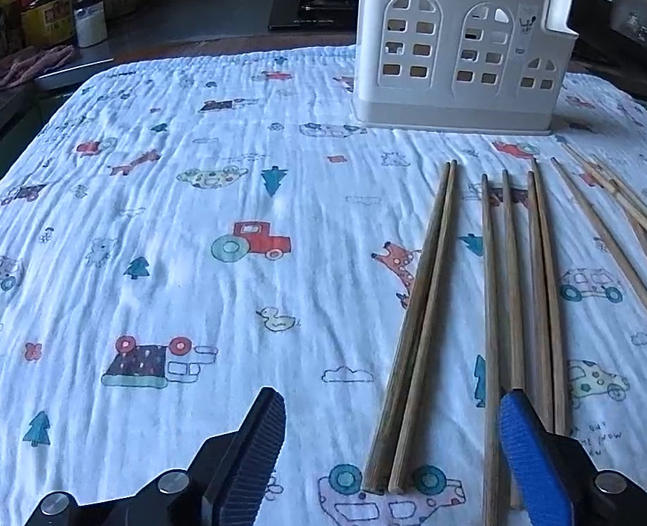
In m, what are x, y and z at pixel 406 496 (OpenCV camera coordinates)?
(0.029, 0.089, 0.146)

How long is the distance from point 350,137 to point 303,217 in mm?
114

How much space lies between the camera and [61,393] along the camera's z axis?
0.18 metres

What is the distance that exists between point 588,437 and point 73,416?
0.775 ft

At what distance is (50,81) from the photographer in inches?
24.26

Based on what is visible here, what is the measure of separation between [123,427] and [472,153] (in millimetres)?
304

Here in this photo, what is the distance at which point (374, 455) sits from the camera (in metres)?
0.16

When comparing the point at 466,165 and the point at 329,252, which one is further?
the point at 466,165

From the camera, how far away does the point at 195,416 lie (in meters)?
0.17

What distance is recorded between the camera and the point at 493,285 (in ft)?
0.71

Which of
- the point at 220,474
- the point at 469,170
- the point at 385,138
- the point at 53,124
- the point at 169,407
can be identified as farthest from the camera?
the point at 53,124

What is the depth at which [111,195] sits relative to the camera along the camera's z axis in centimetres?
28.9

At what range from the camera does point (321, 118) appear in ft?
1.22

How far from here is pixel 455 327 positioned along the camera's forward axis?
0.671ft

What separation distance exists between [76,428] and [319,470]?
0.371ft

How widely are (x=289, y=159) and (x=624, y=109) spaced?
1.577 feet

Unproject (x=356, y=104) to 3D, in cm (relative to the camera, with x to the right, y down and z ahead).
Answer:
(2.6, -14.0, 36.2)

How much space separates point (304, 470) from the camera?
15.5 centimetres

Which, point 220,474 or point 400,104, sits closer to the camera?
point 220,474

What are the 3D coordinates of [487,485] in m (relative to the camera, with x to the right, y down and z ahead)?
(0.061, 0.086, 0.142)

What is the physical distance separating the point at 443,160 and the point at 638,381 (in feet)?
0.69

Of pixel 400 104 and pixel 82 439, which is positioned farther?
pixel 400 104

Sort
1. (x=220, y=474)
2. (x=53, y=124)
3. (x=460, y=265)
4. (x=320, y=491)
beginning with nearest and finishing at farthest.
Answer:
(x=220, y=474) < (x=320, y=491) < (x=460, y=265) < (x=53, y=124)
